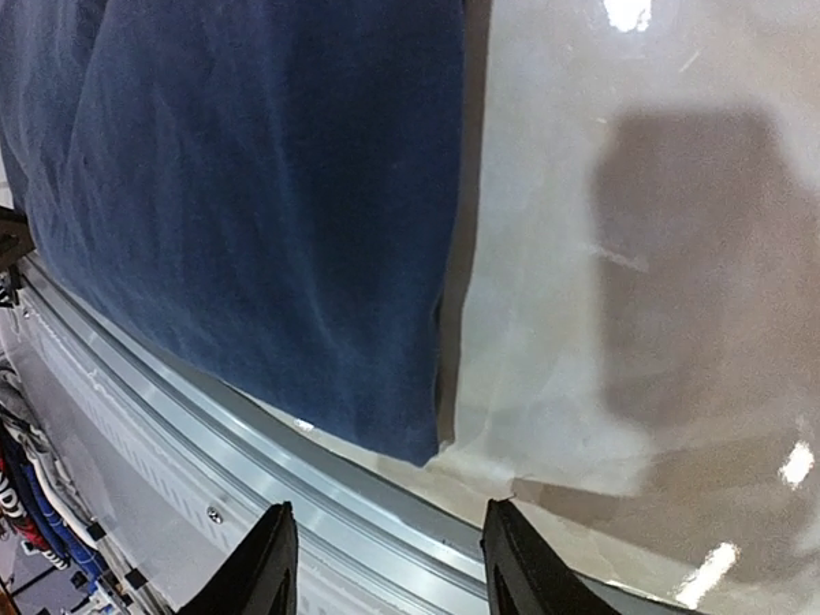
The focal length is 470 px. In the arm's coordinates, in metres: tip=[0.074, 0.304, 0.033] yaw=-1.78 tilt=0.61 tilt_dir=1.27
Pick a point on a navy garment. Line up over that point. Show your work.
Navy garment: pixel (233, 130)
Going straight down, the gripper lands at: (442, 465)
Error right in the image: about -0.046 m
Error up in the image: about 0.080 m
Image right, in the arm's axes = (cos(yaw), sin(yaw)) = (cos(-1.78), sin(-1.78)) = (-0.208, -0.978)
Image up, in the arm's axes = (-sin(yaw), cos(yaw)) = (0.978, -0.208)
Move = error right * image right + error up * image up = -0.046 * (-0.208, -0.978) + 0.080 * (0.978, -0.208) = (0.088, 0.028) m
Target = tip + move = (0.074, 0.304) + (0.088, 0.028) = (0.162, 0.332) m
Length of the move = sqrt(0.088^2 + 0.028^2) = 0.092 m
Lined up before moving (within 0.02 m)? 0.092 >= 0.02, so no
